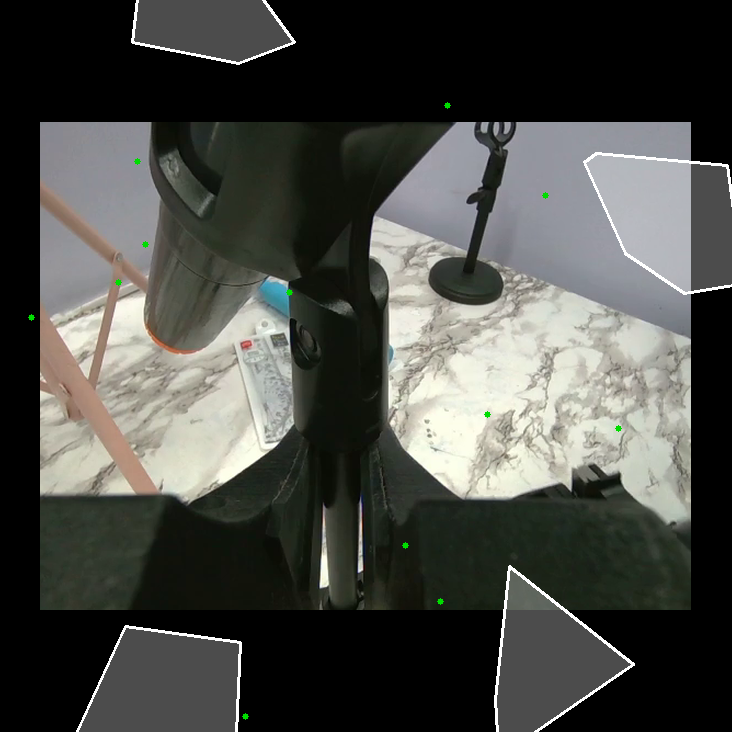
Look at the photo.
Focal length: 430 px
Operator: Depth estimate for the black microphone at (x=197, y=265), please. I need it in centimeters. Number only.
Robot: 10.9
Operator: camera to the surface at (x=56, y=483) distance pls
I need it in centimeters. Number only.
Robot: 37.3
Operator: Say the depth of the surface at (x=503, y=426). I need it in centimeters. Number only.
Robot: 45.7
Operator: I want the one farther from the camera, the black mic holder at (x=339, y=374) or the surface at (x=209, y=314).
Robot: surface at (x=209, y=314)
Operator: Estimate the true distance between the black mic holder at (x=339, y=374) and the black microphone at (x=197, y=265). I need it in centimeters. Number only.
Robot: 4.8
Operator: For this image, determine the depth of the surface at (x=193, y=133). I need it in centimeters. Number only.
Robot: 7.9
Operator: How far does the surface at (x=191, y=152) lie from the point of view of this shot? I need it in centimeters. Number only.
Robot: 8.2
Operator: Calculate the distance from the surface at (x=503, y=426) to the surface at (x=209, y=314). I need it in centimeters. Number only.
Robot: 38.7
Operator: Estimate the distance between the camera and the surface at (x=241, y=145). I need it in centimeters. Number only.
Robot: 7.2
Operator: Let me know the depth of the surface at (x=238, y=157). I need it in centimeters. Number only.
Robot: 7.4
